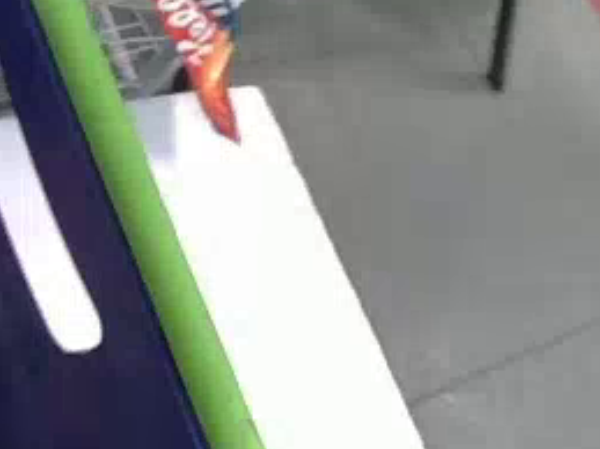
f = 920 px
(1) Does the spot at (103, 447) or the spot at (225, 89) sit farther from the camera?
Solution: The spot at (225, 89)
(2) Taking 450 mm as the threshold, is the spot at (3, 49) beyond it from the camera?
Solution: Nope
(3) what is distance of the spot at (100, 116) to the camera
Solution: 259 mm
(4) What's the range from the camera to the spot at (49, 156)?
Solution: 272 mm
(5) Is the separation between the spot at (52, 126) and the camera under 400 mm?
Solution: Yep
